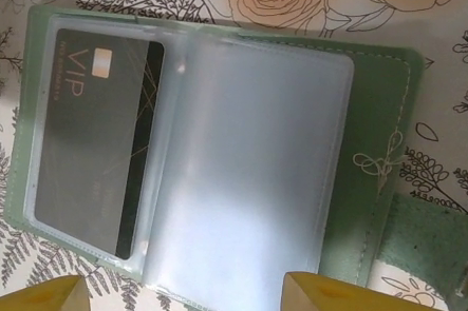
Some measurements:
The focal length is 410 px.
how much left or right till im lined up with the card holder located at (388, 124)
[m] 0.061 metres to the right.
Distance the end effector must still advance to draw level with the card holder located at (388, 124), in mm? Approx. 43 millimetres.
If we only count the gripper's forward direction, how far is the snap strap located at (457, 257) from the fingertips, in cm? Approx. 1.8 centimetres.
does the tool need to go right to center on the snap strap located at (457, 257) Yes.
